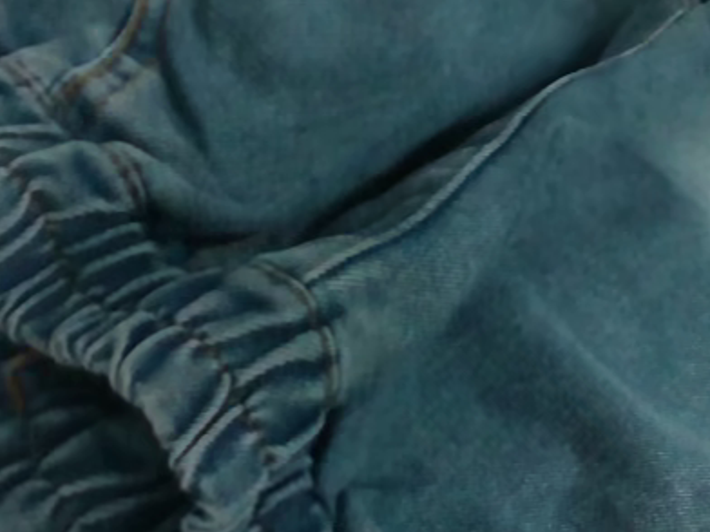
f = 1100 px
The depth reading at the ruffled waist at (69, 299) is 7 in.
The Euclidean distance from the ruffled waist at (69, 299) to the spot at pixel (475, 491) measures 4 in.
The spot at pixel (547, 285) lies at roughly 11 in from the camera.
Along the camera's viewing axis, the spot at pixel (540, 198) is 11 in out.
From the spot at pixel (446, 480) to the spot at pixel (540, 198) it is 4 in.
